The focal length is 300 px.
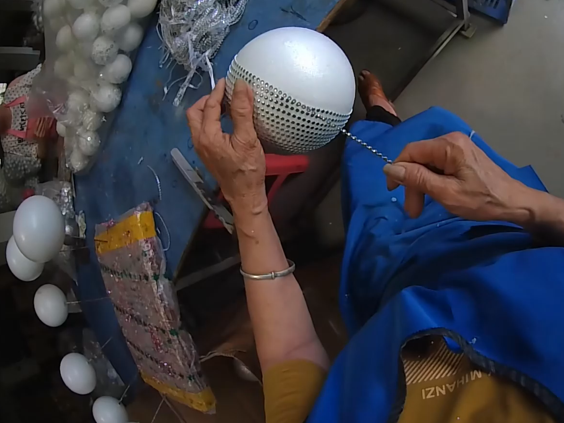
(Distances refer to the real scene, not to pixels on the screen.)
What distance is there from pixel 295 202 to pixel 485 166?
0.991m

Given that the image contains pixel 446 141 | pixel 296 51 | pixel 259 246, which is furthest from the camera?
pixel 259 246

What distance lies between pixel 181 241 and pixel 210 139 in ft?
1.214

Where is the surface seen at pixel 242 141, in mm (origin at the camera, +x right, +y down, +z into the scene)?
(-38, -64, 270)

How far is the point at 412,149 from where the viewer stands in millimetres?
219

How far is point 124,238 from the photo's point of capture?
0.636 metres

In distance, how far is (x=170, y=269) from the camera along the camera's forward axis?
637 millimetres

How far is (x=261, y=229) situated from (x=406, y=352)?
183 mm

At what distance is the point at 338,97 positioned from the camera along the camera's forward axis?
0.278 metres

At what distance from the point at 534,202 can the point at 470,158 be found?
0.071 meters

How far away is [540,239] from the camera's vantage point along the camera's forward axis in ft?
0.689

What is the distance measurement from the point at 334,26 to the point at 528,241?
48.75 inches

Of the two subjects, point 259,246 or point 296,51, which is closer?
point 296,51

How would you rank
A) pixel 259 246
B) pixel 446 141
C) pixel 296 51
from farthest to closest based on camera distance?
1. pixel 259 246
2. pixel 296 51
3. pixel 446 141

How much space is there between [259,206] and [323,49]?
0.560ft

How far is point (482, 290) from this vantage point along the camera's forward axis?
0.597 feet

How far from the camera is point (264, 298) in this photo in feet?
1.035

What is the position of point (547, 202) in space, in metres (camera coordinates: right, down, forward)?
(0.217, -0.006, 0.172)

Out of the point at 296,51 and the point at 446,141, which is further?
the point at 296,51

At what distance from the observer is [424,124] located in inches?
18.72

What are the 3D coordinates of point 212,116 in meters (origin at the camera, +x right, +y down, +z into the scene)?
(-0.072, -0.093, 0.280)

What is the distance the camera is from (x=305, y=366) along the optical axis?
10.91 inches
